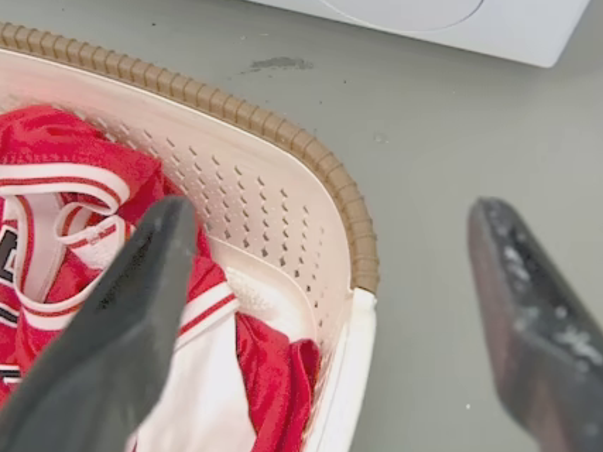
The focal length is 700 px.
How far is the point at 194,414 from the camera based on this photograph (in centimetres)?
35.0

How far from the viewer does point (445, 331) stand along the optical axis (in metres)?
0.417

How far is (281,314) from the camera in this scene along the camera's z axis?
381mm

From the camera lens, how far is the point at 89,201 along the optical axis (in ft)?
1.183

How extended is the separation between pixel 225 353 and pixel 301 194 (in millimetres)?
98

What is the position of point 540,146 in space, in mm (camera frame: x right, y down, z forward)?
(161, -55, 465)

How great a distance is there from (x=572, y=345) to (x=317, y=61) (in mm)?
438

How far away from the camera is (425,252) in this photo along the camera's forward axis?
0.440 m

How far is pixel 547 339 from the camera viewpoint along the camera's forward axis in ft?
0.264

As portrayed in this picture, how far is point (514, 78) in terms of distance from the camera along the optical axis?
484 mm

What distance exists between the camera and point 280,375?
1.155 ft

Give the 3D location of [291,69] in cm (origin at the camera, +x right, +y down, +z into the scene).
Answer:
(-0.8, -11.3, 49.4)

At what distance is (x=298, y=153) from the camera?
1.019 feet

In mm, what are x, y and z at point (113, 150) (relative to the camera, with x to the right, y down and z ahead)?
(-98, -40, 365)
